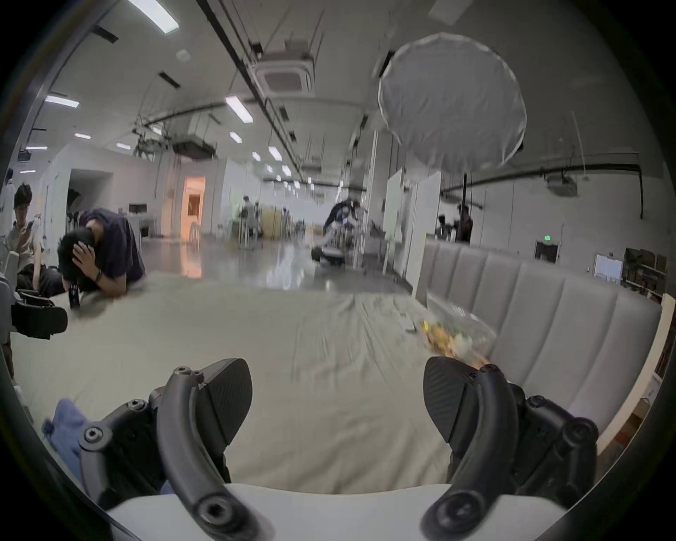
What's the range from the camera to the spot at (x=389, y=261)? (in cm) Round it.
454 cm
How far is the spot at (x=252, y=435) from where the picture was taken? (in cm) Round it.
25 cm
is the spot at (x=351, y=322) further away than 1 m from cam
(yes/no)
no
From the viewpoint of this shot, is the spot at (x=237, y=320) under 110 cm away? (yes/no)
yes
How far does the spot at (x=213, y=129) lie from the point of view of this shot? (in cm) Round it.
514 cm
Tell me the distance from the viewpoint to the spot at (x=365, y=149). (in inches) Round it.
251 in
